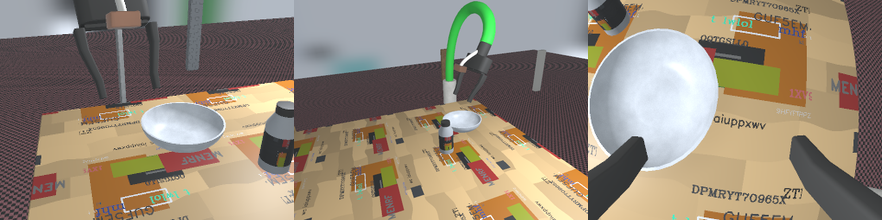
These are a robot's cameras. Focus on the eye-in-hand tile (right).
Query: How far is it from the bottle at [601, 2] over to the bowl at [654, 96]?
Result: Just about 14.7cm.
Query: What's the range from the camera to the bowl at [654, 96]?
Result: Roughly 20.5cm from the viewpoint.
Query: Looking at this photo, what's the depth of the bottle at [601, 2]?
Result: About 15.9cm.
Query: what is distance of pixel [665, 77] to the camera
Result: Roughly 21.0cm from the viewpoint.
